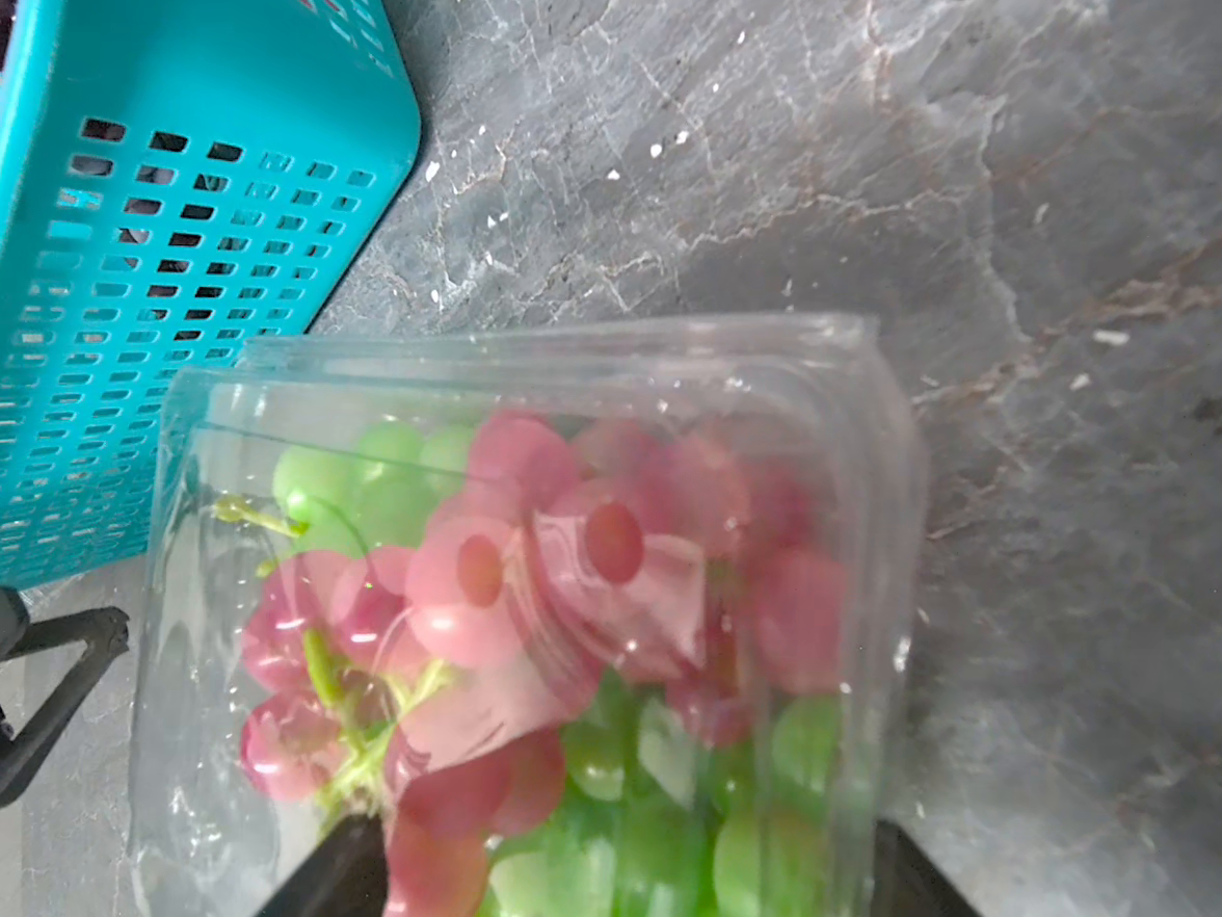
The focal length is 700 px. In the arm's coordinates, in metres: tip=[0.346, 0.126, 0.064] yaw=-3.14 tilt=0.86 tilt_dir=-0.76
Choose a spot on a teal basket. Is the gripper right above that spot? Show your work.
Teal basket: at (135, 198)
Going straight down, the gripper lands at: (632, 851)
Gap right in the picture ≈ -0.143 m
Gap up in the picture ≈ 0.116 m
Picture right, in the arm's axes = (cos(yaw), sin(yaw)) = (cos(-3.14), sin(-3.14)) = (-1.000, -0.002)
Picture up, in the arm's axes = (-sin(yaw), cos(yaw)) = (0.002, -1.000)
Move = gap right * picture right + gap up * picture up = -0.143 * (-1.000, -0.002) + 0.116 * (0.002, -1.000) = (0.143, -0.116) m
Goal = tip + move = (0.346, 0.126) + (0.143, -0.116) = (0.489, 0.010) m
Distance to move = sqrt(0.143^2 + (-0.116)^2) = 0.184 m
Lined up (within 0.02 m)? 0.184 >= 0.02, so no
